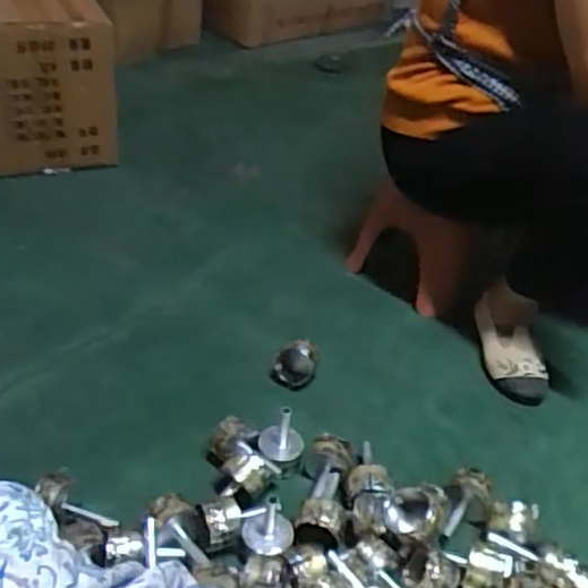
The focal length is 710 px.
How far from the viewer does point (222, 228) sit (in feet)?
5.107

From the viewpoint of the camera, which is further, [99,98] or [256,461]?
[99,98]

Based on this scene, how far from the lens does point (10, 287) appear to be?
131.2 centimetres

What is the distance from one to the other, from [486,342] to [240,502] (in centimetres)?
53.5

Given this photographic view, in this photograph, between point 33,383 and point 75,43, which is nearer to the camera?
point 33,383

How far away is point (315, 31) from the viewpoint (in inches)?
100.80

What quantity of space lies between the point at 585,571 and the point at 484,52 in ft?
2.446

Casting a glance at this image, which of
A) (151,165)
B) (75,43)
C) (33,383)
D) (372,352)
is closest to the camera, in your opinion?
(33,383)

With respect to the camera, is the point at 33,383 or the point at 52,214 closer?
the point at 33,383

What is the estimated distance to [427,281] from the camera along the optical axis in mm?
1312

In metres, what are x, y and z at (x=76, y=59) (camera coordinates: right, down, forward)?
(-0.449, -0.483, 1.509)

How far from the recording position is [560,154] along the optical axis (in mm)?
1022

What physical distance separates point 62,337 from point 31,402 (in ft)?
0.514

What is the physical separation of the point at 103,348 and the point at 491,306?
2.148 ft

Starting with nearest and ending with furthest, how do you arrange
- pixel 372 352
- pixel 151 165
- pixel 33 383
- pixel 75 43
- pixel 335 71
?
pixel 33 383 < pixel 372 352 < pixel 75 43 < pixel 151 165 < pixel 335 71

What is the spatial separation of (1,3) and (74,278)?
0.617 m

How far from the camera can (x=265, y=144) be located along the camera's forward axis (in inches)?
73.88

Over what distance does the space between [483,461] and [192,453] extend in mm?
427

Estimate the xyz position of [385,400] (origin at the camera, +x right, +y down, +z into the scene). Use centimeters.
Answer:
(14.4, 16.8, 111.2)

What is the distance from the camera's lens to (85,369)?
1125mm

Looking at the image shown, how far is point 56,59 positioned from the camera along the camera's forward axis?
4.902 ft

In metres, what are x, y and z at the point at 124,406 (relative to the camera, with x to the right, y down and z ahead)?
(-0.258, 0.170, 1.077)

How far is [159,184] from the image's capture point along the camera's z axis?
1.698 metres
